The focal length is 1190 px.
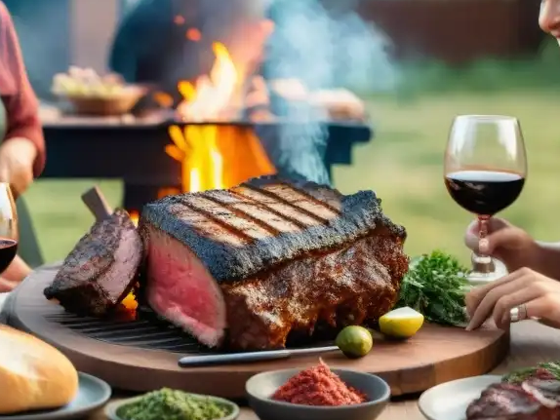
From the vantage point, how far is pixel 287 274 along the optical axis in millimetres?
2173

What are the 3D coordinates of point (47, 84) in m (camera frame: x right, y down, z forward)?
(-1.79, -0.97, 9.05)

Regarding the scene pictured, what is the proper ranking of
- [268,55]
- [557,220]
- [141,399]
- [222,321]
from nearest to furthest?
[141,399]
[222,321]
[268,55]
[557,220]

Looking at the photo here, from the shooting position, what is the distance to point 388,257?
236 cm

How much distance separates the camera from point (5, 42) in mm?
4199

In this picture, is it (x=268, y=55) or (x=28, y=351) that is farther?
(x=268, y=55)

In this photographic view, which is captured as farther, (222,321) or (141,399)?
(222,321)

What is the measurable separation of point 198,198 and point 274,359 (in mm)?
512

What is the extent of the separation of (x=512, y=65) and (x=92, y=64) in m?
10.3

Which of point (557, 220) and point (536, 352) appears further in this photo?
point (557, 220)

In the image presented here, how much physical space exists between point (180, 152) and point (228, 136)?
25 cm

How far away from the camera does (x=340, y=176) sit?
1301 centimetres

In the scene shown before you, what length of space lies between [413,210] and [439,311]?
9872 mm

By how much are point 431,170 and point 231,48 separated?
23.4 ft

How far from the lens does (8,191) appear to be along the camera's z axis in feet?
6.87

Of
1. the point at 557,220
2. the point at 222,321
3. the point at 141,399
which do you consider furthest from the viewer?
the point at 557,220

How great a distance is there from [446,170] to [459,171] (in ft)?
0.09

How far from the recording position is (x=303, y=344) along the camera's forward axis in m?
2.22

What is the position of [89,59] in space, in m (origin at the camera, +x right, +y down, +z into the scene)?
(-1.50, -1.18, 9.28)

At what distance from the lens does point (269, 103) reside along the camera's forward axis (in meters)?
5.60

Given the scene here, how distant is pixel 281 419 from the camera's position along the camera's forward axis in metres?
1.70

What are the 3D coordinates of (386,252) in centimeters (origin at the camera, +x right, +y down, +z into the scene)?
(21, 8, 237)

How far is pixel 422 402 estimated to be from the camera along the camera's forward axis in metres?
1.80
